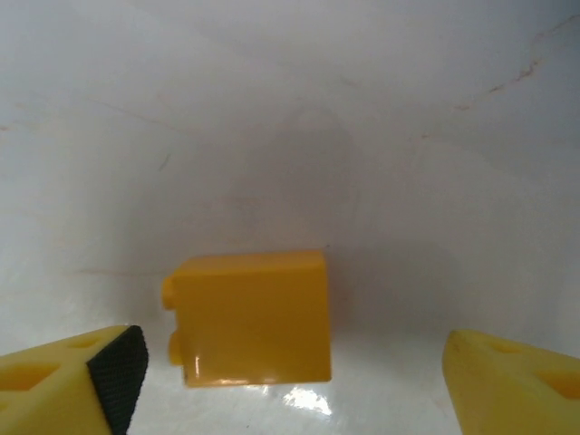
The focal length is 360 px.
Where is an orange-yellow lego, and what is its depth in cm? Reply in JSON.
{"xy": [252, 310], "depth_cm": 8.8}
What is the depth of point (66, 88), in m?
0.096
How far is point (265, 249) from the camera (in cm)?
10.1
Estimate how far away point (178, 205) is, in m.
0.100
